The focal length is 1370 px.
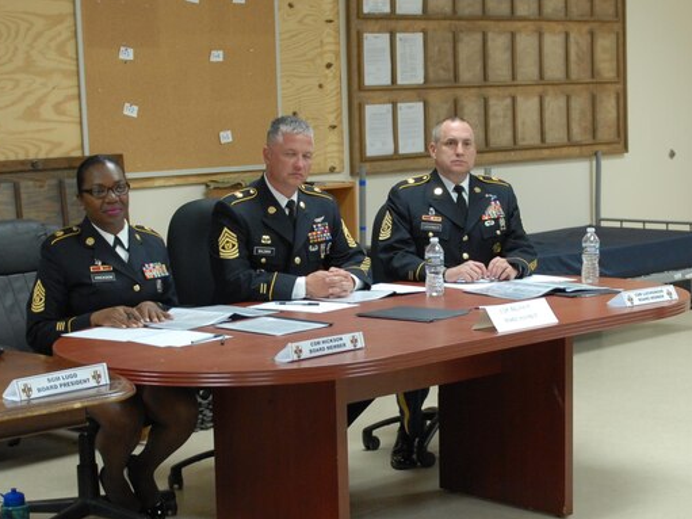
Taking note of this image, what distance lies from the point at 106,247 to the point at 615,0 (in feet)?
17.8

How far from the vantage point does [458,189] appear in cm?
543

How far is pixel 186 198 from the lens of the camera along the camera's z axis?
6.81 meters

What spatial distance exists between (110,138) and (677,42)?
460 centimetres

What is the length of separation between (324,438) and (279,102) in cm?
364

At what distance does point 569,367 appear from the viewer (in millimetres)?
4442

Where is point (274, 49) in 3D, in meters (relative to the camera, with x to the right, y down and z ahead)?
(-0.37, -1.08, 7.15)

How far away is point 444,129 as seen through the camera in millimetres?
5401

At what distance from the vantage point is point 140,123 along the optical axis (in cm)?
664

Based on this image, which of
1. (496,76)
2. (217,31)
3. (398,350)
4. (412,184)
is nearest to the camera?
(398,350)

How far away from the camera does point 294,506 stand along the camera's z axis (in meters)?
3.95

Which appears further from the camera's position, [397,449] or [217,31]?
[217,31]

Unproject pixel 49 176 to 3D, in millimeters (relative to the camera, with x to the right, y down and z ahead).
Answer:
(-1332, -369, 6208)

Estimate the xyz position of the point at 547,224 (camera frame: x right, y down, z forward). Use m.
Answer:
(1.28, -0.22, 8.77)

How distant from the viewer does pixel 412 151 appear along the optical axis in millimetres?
7889

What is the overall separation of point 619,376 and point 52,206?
2875 millimetres

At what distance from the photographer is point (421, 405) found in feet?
17.1

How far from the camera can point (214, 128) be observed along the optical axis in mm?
6896

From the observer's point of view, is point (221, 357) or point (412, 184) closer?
point (221, 357)

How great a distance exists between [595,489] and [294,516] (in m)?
1.33

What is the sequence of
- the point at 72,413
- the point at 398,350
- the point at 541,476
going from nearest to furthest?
1. the point at 72,413
2. the point at 398,350
3. the point at 541,476

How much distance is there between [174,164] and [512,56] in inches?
103

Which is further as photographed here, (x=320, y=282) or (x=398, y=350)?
(x=320, y=282)
